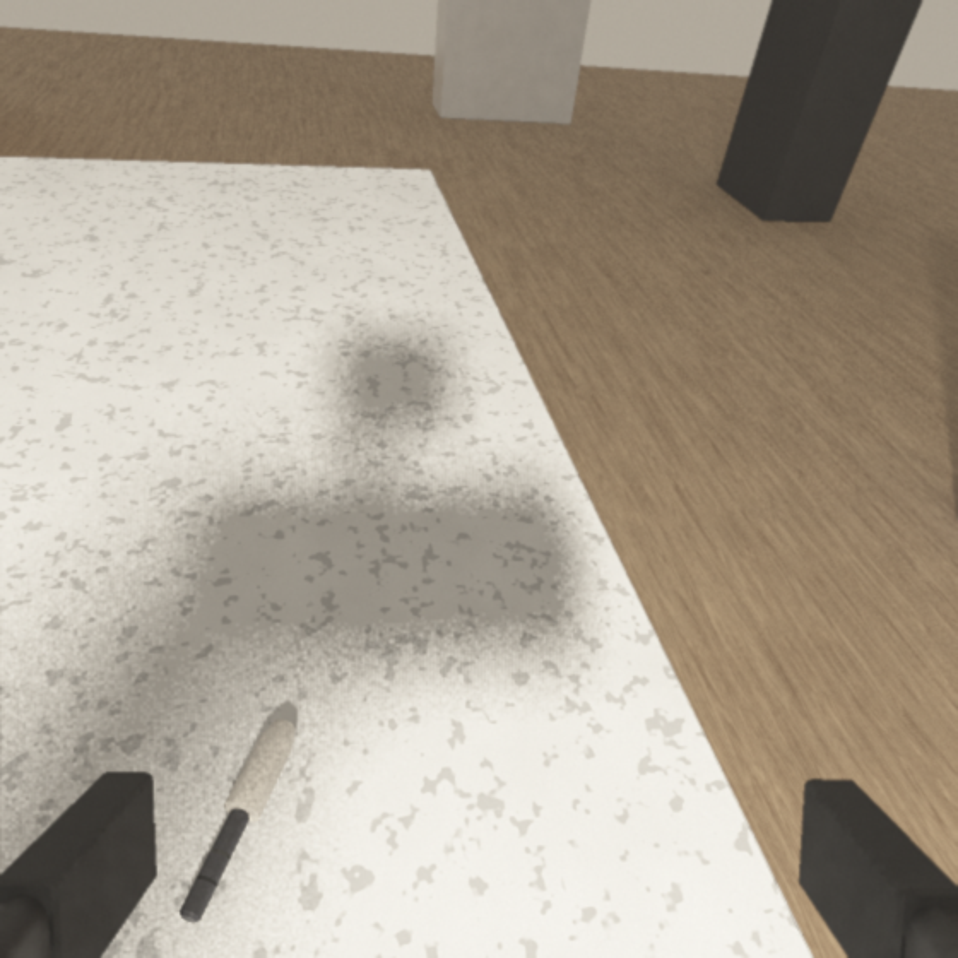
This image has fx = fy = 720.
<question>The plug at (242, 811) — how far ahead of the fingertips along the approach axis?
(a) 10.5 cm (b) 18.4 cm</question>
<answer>a</answer>
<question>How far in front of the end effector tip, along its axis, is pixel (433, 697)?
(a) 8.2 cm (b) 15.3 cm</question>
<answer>b</answer>
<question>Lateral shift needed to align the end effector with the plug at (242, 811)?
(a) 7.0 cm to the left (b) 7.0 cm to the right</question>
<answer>a</answer>
